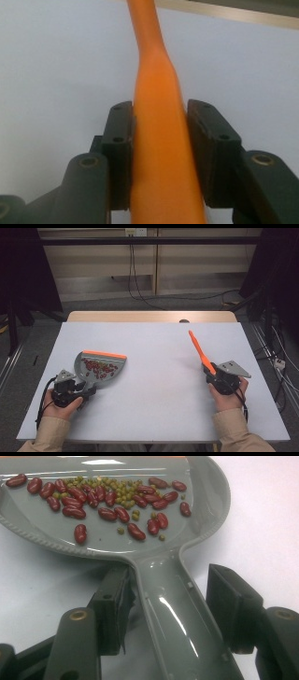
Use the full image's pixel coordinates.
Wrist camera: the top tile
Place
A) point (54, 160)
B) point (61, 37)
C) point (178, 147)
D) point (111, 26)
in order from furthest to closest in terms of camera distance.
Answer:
point (111, 26) → point (61, 37) → point (54, 160) → point (178, 147)

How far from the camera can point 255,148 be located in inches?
7.01

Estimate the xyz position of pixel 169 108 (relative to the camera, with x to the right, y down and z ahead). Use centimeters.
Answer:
(0.8, -0.1, 10.2)

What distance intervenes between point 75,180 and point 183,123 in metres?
0.05

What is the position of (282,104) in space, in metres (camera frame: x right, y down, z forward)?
(0.113, -0.007, 0.217)

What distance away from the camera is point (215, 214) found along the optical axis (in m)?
0.13

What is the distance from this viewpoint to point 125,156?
0.08 metres

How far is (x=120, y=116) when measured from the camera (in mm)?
94

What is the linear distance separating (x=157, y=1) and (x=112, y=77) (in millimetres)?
245

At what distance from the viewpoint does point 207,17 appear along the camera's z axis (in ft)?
1.09

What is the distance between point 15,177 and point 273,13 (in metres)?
1.47

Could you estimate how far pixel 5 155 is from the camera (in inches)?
6.25

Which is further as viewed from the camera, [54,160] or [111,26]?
[111,26]

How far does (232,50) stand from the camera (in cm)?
27.5

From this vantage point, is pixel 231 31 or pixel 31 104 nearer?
pixel 31 104

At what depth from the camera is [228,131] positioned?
0.267 ft

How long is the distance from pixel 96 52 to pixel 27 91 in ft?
0.27

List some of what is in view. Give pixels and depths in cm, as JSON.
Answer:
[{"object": "handle", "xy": [158, 141], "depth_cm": 8.8}]
